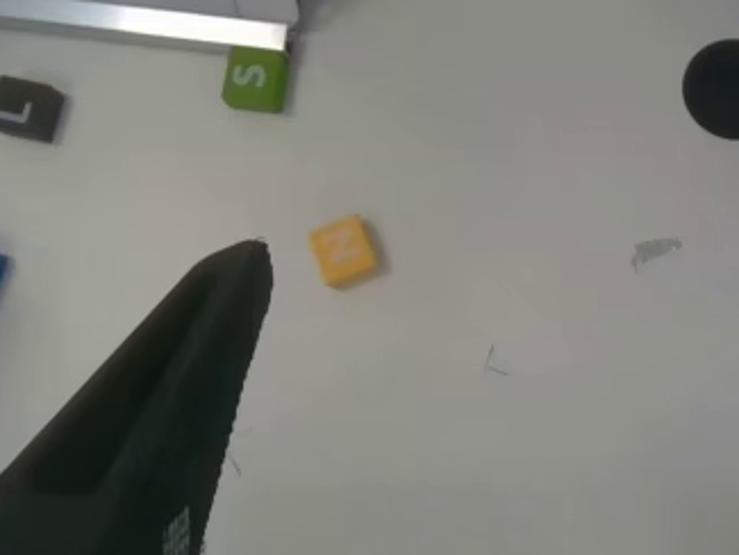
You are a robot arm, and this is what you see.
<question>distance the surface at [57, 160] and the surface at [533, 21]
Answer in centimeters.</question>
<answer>About 28.0 cm, straight-line.</answer>
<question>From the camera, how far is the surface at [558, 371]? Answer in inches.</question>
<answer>The depth is 15.1 in.</answer>
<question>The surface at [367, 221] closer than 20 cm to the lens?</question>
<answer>no</answer>
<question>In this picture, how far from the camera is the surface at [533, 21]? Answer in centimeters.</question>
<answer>41.6 cm or so.</answer>
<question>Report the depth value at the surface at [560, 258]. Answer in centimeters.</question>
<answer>About 39.2 cm.</answer>
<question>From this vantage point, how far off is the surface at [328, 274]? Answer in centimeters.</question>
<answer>Approximately 39.8 cm.</answer>
